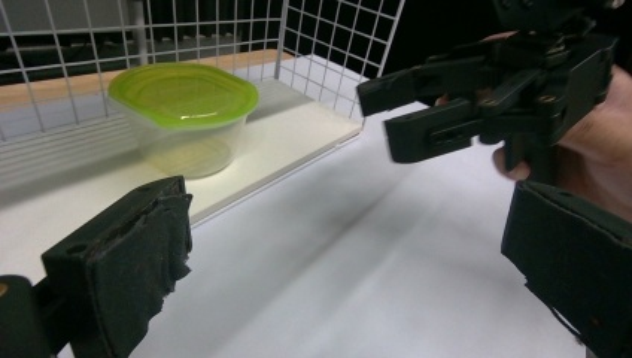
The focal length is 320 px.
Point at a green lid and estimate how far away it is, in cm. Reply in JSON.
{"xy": [187, 94], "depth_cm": 25.8}
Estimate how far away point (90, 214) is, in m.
0.217
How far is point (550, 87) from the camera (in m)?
0.158
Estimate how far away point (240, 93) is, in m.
0.271
